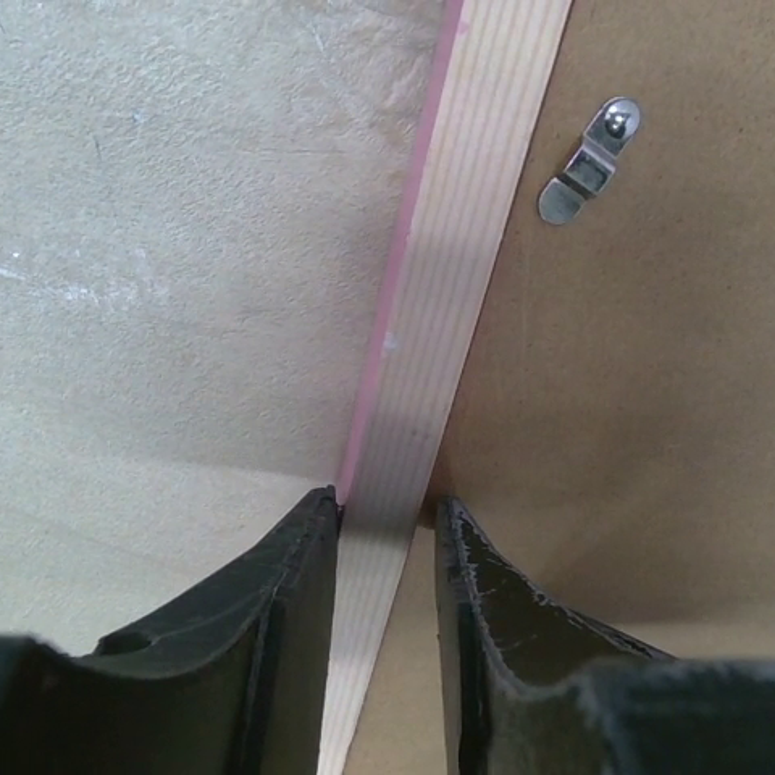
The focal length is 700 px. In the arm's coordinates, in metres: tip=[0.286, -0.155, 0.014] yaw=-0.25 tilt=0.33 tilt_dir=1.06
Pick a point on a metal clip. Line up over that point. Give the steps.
Metal clip: at (590, 168)
Where the gripper would land: (390, 507)
Offset right in the picture ≈ 0.036 m
Offset up in the picture ≈ 0.069 m
Picture right, in the arm's axes = (cos(yaw), sin(yaw)) = (cos(-0.25), sin(-0.25)) = (0.969, -0.247)
Picture up, in the arm's axes = (-sin(yaw), cos(yaw)) = (0.247, 0.969)
Move = offset right * picture right + offset up * picture up = 0.036 * (0.969, -0.247) + 0.069 * (0.247, 0.969) = (0.052, 0.058) m
Target = tip + move = (0.286, -0.155) + (0.052, 0.058) = (0.338, -0.097) m
Length of the move = sqrt(0.052^2 + 0.058^2) = 0.078 m
Lined up before moving (within 0.02 m)? 0.078 >= 0.02, so no
